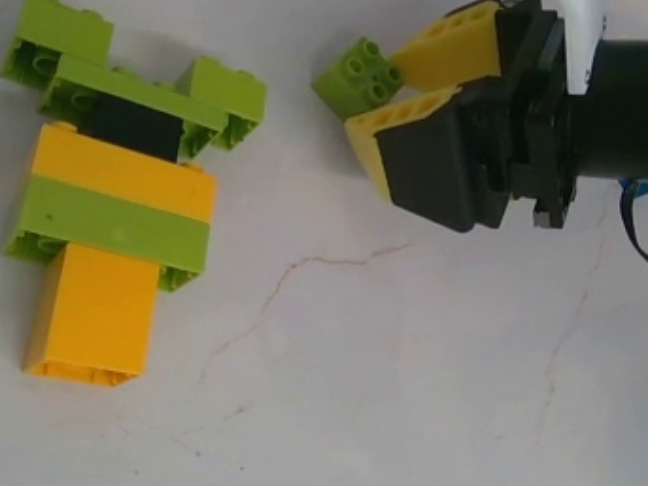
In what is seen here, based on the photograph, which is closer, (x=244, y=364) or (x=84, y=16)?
(x=84, y=16)

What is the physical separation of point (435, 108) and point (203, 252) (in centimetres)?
10.4

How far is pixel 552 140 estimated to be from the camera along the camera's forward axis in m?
0.264

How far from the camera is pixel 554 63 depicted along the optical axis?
0.915 feet

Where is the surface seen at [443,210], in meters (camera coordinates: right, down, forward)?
(0.049, -0.014, 0.308)

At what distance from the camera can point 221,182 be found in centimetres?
31.1

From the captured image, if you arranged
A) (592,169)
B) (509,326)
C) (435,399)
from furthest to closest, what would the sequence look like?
(509,326)
(435,399)
(592,169)

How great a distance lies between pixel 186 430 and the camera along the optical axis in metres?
0.275

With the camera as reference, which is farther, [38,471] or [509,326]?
[509,326]

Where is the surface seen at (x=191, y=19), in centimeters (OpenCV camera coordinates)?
(-5.9, -9.9, 32.6)

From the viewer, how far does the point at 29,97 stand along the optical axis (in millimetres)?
278

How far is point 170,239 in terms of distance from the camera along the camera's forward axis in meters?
0.256

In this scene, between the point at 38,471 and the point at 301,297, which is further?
the point at 301,297

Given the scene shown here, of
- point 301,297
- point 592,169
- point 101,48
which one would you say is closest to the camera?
point 101,48

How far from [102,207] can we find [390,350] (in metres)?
0.147

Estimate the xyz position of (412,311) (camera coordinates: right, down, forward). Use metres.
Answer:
(0.041, 0.031, 0.346)

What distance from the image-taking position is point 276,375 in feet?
0.983

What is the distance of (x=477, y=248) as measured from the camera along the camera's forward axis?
380 mm

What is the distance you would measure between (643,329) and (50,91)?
13.75 inches

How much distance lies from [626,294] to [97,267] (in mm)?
318

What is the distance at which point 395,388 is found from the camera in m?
0.329

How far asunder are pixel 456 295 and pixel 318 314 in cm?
8.1

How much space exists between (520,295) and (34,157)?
0.251 meters
